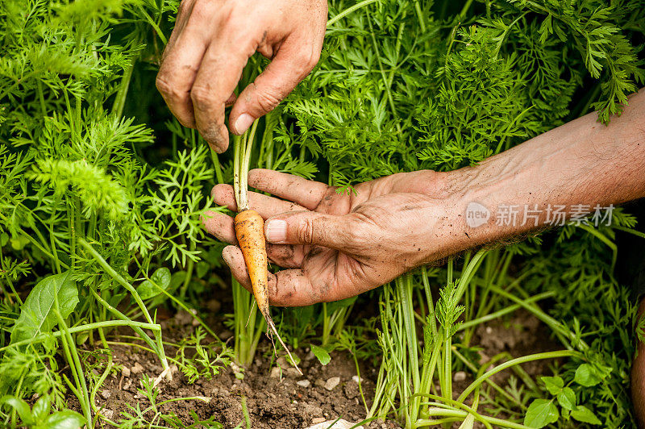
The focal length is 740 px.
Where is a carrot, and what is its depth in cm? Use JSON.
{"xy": [252, 232], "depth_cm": 55.5}
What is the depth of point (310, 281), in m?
0.578
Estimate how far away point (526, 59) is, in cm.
59.1
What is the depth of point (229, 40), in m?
0.481
